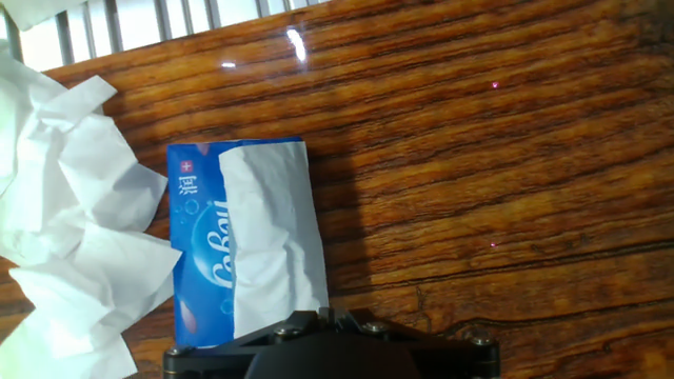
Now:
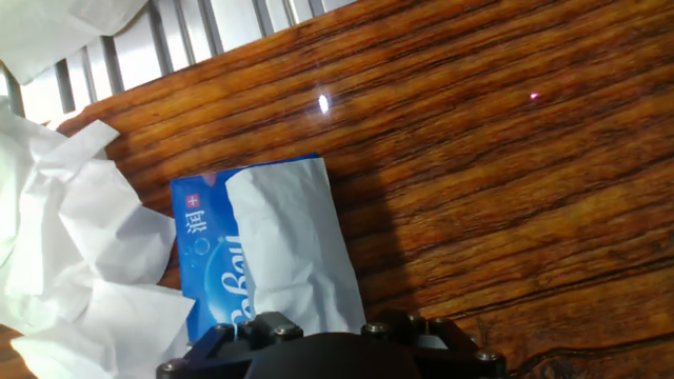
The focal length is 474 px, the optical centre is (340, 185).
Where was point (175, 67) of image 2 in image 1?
[173, 34]
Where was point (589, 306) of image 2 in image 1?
[507, 287]
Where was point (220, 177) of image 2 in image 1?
[213, 148]
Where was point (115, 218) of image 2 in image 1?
[112, 172]
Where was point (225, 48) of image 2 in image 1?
[222, 23]
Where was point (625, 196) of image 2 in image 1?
[552, 201]
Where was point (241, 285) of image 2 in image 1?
[224, 244]
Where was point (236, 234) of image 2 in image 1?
[224, 200]
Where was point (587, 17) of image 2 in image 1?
[546, 42]
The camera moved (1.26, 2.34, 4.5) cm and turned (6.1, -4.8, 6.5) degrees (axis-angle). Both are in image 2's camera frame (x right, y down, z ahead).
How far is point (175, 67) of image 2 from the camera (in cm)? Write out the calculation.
Same point in image 1: (173, 34)
Lens distortion: small
Corrected for the turn = (173, 34) rotated by (-6.1, 4.8, -6.5) degrees = (208, 108)
Parallax in y = 108 - 67 = 41 px
Pixels from centre = 108 - 185 = -77 px
Depth = (focal length · move down - pixels from centre · move ahead) / parallax = (474 · 2.34 - (-77) · 4.5) / 41 = (1109.16 - (-346.5)) / 41 = 1455.66 / 41 = 35.5 cm
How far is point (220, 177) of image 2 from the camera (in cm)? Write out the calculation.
Same point in image 1: (213, 148)
Lens distortion: small
Corrected for the turn = (213, 148) rotated by (-6.1, 4.8, -6.5) degrees = (254, 211)
Parallax in x = 254 - 220 = 34 px
Pixels from centre = 254 - 340 = -86 px
Depth = (focal length · move right - pixels from centre · move ahead) / parallax = (474 · 1.26 - (-86) · 4.5) / 34 = (597.24 - (-387)) / 34 = 984.24 / 34 = 28.9 cm
